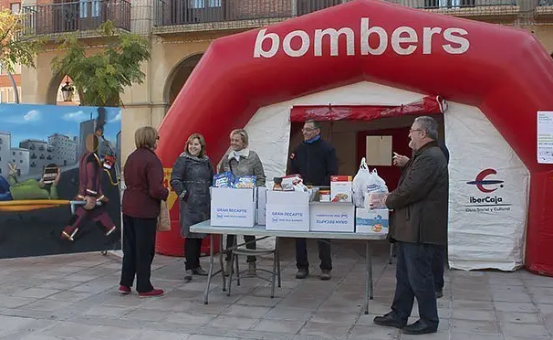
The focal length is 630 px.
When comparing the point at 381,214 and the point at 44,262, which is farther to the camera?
the point at 44,262

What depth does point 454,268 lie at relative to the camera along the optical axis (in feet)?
24.1

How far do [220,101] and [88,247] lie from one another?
249 cm

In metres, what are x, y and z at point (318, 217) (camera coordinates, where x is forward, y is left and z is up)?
(5.50, -0.37, -0.41)

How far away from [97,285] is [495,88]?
481cm

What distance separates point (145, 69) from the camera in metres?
19.5

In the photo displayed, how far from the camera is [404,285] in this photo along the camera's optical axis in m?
4.95

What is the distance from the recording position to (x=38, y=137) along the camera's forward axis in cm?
766

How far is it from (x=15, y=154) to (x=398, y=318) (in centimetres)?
498

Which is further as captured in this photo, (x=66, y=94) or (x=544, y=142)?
(x=66, y=94)

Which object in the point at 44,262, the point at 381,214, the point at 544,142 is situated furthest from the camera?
the point at 44,262

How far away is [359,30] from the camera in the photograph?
7.19 meters

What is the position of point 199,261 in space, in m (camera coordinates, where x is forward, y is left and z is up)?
(7.21, 0.88, -1.05)

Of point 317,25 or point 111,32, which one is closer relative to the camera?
point 317,25

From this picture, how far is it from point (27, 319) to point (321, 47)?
423 centimetres

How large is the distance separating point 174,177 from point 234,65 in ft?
5.75

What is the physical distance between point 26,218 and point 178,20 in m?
12.5

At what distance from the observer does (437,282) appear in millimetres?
5996

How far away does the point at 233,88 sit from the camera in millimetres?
7597

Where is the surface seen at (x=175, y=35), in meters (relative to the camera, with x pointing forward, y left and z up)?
(18.80, 3.01, 4.02)

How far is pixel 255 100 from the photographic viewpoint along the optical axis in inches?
308

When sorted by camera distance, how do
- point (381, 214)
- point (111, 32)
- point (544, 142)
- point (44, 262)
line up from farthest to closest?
point (111, 32) > point (44, 262) > point (544, 142) > point (381, 214)

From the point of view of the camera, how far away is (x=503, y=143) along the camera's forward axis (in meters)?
7.18
